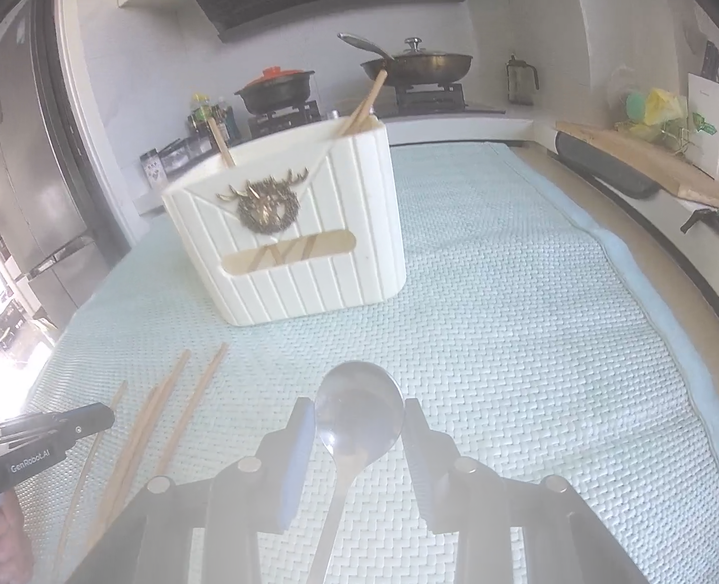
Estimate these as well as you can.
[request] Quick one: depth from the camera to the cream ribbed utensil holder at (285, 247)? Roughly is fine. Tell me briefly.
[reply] 8 inches from the camera.
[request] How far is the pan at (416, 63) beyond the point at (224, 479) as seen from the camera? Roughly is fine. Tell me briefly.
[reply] Close to 22 inches.
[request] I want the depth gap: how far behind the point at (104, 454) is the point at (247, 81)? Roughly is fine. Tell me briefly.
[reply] by 31 inches
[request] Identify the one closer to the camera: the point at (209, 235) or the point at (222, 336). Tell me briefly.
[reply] Looks like the point at (209, 235).
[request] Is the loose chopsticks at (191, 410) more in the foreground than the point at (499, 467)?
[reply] No.
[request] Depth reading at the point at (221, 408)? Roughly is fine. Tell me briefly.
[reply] Approximately 7 inches.
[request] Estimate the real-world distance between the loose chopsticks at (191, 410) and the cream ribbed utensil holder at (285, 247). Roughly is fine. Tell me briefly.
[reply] Straight line: 5 inches.
